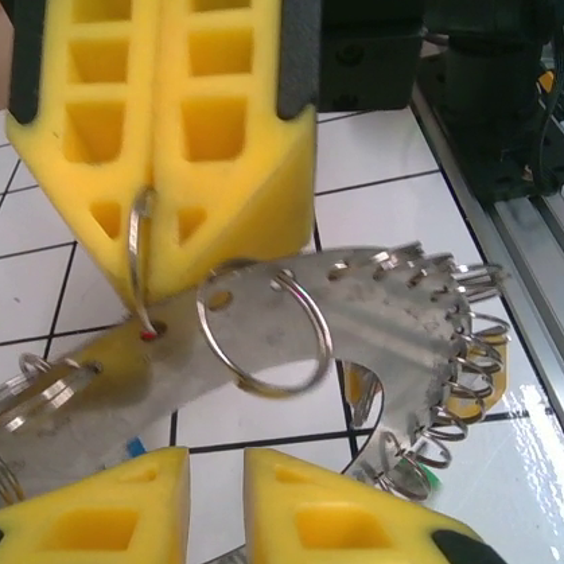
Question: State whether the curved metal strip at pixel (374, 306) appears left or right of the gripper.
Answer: right

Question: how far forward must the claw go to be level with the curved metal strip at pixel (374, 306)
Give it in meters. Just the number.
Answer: 0.021

